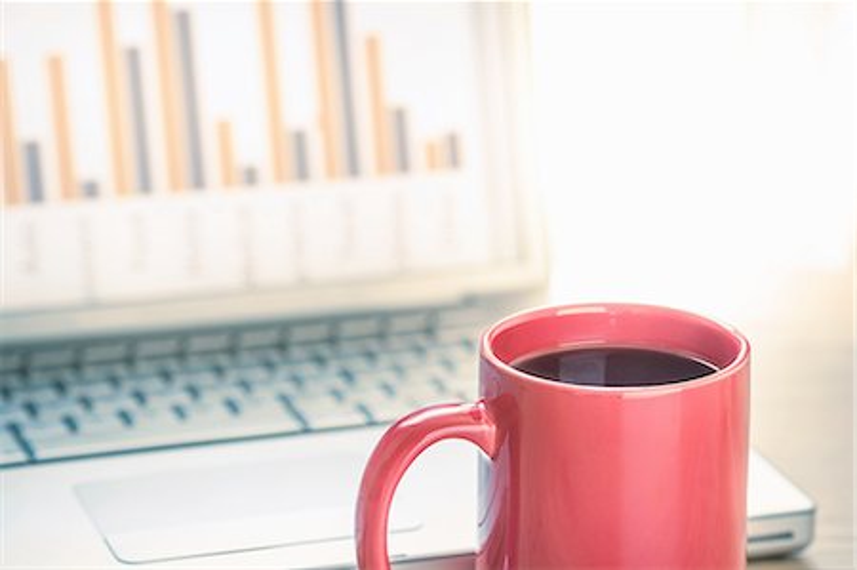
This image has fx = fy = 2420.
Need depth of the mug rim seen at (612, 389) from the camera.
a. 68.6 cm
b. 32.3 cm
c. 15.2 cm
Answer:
a
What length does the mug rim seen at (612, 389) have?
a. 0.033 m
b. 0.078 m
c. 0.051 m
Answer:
b
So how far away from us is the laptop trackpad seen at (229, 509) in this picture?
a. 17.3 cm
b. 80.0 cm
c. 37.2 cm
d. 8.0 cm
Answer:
b
